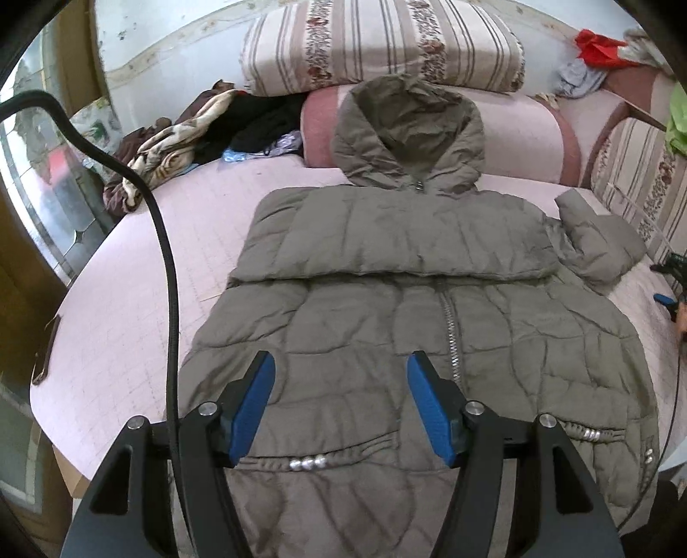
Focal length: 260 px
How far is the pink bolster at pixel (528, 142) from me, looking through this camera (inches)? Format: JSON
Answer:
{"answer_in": 18.9}
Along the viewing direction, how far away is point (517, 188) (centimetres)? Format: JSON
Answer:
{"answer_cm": 48.7}
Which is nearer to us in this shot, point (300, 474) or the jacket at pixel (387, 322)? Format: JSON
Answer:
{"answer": "point (300, 474)"}
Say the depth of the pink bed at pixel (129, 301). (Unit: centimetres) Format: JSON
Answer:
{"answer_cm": 32.7}
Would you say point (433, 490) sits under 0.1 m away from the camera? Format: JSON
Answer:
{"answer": false}
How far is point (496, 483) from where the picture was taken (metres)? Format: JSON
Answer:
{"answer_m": 0.042}
